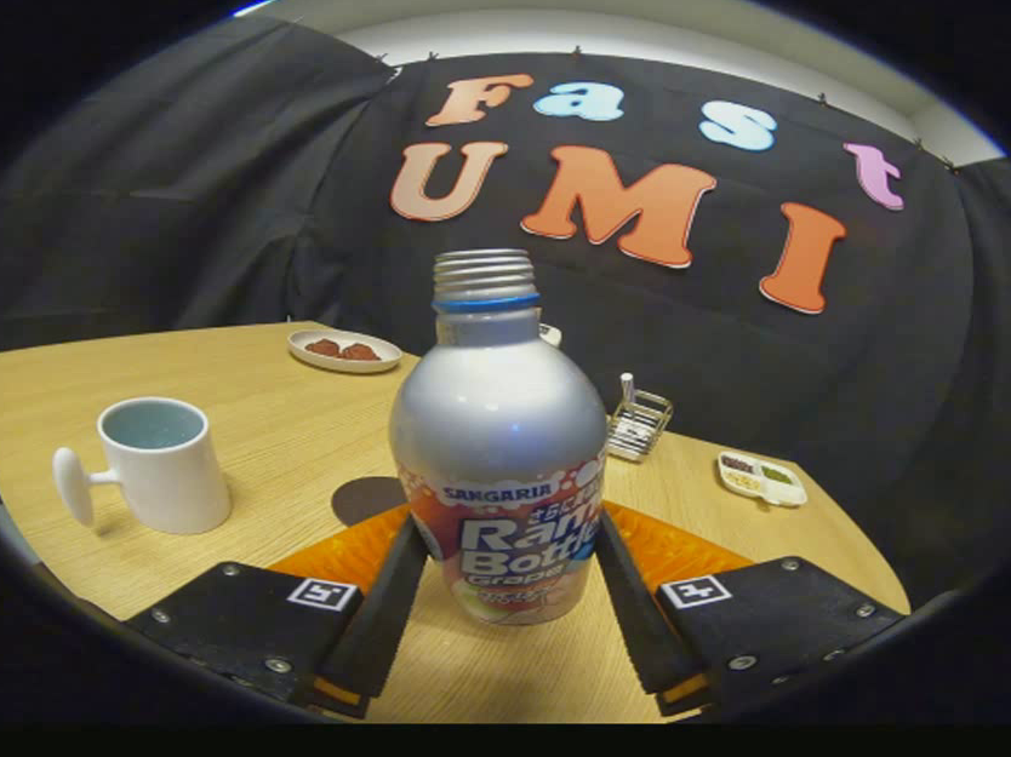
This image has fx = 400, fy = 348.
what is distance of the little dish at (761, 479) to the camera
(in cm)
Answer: approx. 48.9 cm
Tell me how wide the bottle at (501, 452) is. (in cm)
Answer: approx. 5.8 cm
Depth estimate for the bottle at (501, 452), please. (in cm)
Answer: approx. 9.1 cm
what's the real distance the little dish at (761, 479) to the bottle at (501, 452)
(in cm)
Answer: approx. 58.9 cm
